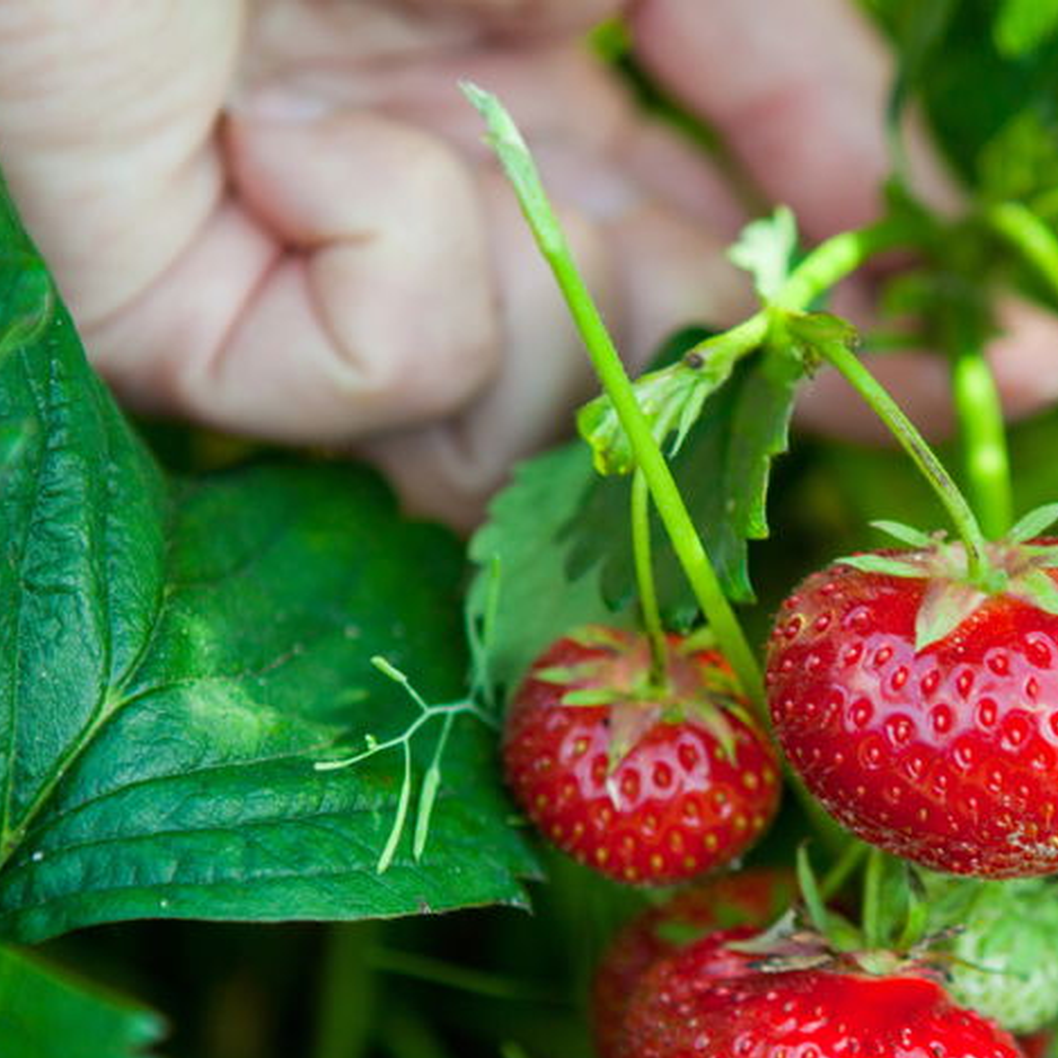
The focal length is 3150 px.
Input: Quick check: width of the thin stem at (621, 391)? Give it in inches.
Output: 0.1 in
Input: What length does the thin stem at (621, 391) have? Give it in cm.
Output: 4.7 cm
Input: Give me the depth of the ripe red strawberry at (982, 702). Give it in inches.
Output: 8.3 in
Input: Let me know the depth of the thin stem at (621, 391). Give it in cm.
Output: 21.4 cm
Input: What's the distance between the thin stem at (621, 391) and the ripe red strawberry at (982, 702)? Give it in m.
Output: 0.033 m
